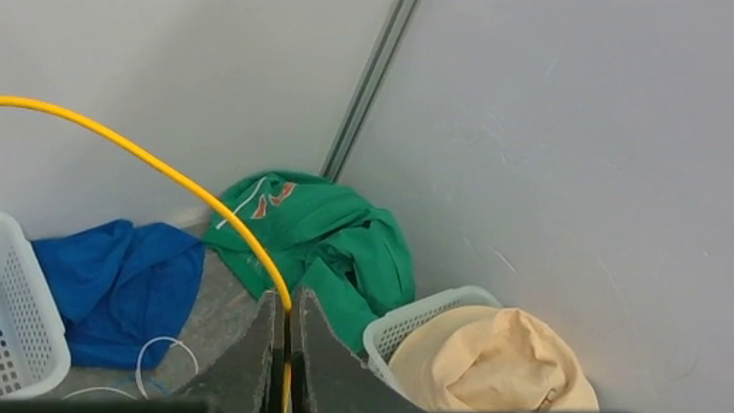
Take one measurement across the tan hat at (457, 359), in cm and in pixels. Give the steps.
Actual size ≈ 24.1 cm
Edges: (392, 359), (575, 359)
Apparent size = 575 − 392 = 183 px
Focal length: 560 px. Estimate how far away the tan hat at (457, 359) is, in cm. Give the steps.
Distance = focal length × actual size / apparent size = 560 × 24.1 / 183 = 73.7 cm
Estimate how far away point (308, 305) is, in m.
0.129
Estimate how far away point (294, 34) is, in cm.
78.8
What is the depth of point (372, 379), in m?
0.087
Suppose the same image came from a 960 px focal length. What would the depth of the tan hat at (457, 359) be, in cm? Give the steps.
Distance = focal length × actual size / apparent size = 960 × 24.1 / 183 = 126.4 cm
